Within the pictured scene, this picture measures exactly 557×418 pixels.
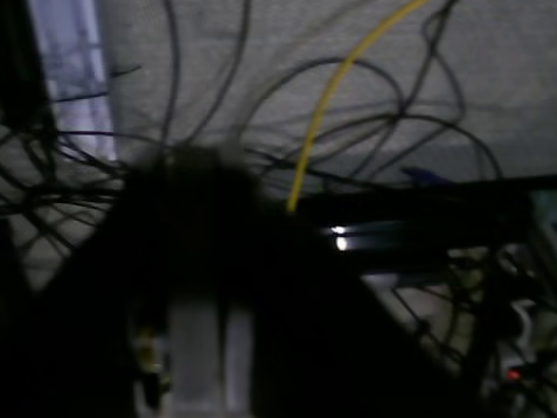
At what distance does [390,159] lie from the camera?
75.6 cm

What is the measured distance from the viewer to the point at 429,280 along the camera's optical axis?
797mm

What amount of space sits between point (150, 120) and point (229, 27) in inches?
5.39

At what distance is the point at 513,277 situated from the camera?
2.620ft

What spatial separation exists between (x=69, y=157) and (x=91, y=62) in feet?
0.395

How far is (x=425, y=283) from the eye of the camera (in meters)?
0.802

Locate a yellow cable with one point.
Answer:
[370,41]

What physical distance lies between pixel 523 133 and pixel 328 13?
0.901ft

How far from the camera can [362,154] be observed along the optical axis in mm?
747

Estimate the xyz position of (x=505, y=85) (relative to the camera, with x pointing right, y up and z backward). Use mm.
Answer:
(235, 129, -708)

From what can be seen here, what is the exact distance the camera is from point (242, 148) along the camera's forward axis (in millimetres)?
722

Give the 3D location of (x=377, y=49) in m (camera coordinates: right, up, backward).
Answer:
(0.097, 0.160, -0.662)

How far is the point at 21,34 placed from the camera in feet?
1.892

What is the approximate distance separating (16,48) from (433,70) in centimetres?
41.7

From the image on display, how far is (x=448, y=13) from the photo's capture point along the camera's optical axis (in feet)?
2.119
